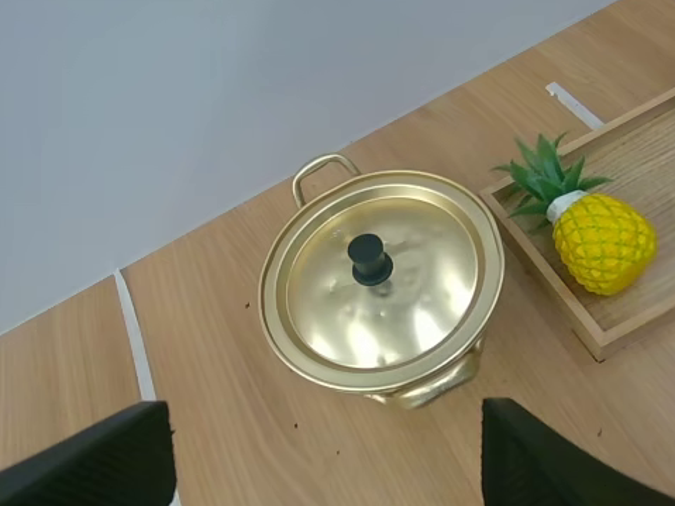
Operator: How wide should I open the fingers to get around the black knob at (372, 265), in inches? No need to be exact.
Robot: 1 inch.
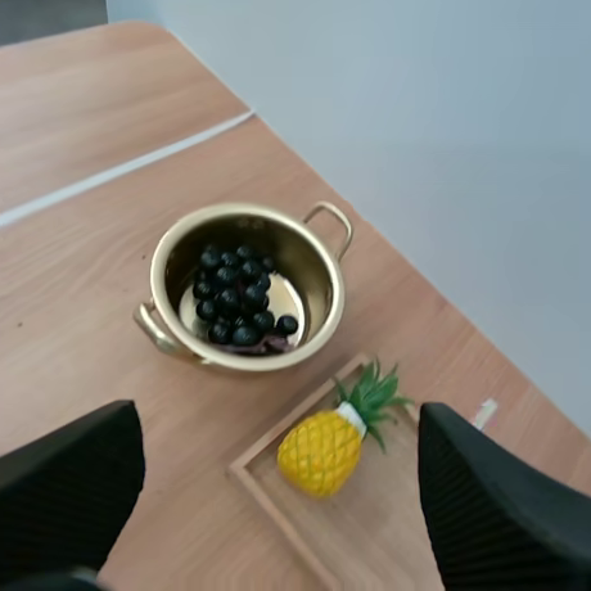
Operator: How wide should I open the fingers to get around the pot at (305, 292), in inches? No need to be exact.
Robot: 6 inches.
